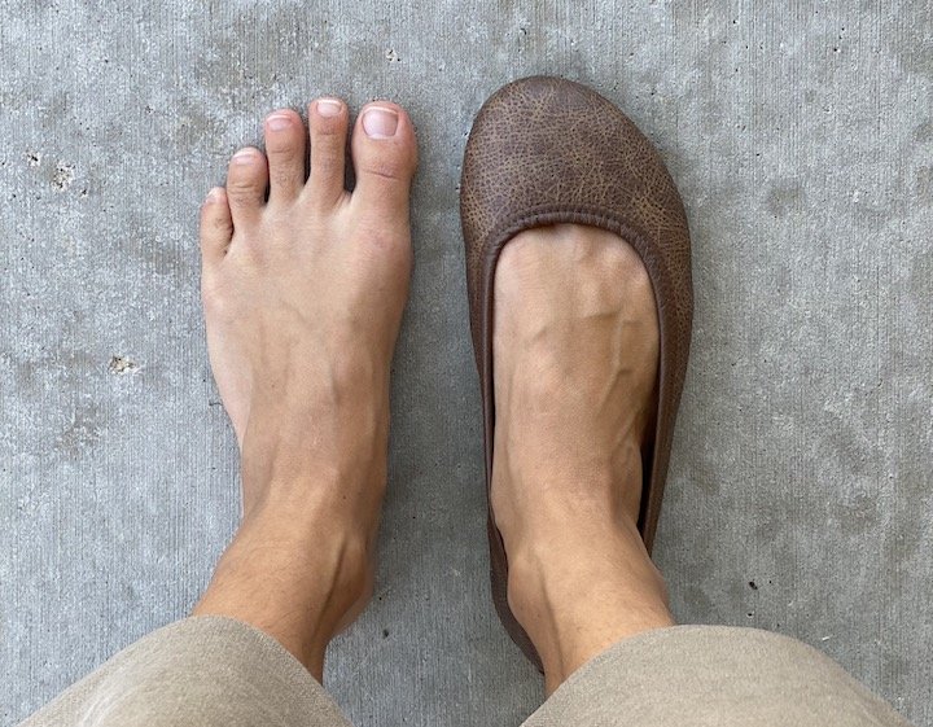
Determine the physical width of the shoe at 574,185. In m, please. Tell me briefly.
The true width of the shoe at 574,185 is 0.094 m.
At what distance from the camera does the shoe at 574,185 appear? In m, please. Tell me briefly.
In camera coordinates, the shoe at 574,185 has a depth of 0.553 m.
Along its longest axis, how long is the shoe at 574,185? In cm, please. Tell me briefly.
Tip to tip, the shoe at 574,185 measures about 25.0 cm.
